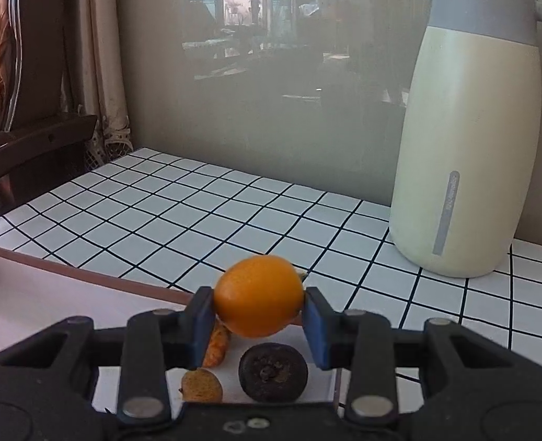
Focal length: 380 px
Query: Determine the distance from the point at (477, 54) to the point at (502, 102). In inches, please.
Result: 1.6 inches
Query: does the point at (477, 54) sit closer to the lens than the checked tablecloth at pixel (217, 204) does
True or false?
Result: true
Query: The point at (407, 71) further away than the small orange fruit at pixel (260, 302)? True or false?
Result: true
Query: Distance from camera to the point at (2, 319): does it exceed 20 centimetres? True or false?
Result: true
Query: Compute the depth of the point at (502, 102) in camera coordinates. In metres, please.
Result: 0.256 metres
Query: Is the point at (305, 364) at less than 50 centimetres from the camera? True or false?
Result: true
